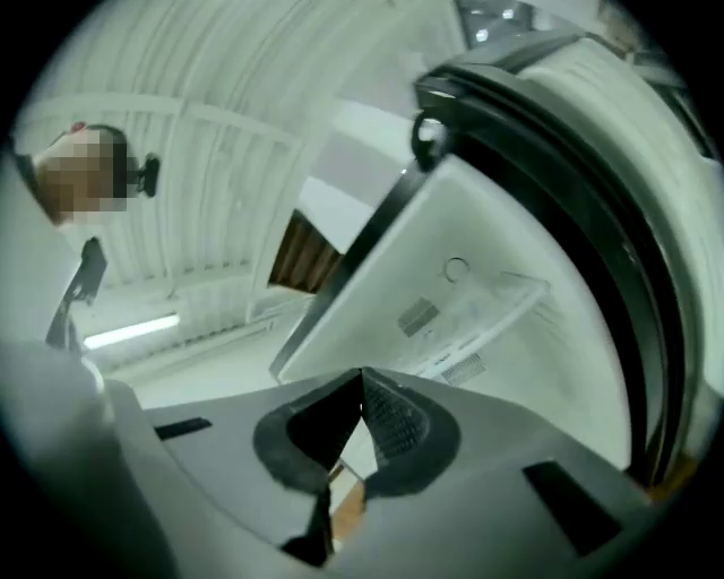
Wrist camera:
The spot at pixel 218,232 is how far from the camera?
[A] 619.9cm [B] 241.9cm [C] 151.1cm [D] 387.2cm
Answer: C
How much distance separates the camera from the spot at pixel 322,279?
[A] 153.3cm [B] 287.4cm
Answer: B
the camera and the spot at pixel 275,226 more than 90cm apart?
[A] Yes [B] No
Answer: A
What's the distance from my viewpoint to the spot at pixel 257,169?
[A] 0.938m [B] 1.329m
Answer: B
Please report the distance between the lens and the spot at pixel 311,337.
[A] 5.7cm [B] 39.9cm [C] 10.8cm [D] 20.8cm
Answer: D
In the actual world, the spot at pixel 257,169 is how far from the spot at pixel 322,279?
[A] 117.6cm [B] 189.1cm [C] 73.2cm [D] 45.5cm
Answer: B
